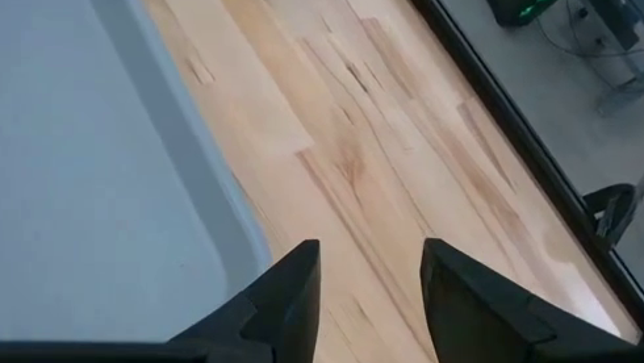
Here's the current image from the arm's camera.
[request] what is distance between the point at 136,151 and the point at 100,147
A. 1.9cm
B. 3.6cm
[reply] A
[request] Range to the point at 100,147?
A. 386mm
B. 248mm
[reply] B
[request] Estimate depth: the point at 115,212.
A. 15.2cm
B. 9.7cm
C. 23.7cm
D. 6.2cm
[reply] C
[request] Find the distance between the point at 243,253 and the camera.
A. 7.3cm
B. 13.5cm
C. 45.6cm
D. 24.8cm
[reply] D
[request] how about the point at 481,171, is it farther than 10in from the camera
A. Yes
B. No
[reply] A
